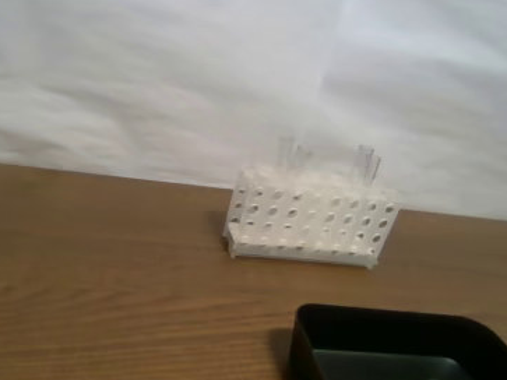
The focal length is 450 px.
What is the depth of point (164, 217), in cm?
55.3
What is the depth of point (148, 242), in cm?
49.6
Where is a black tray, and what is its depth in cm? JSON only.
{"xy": [369, 352], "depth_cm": 40.9}
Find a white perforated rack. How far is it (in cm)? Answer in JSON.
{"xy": [313, 217], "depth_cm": 49.2}
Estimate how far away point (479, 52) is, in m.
0.617
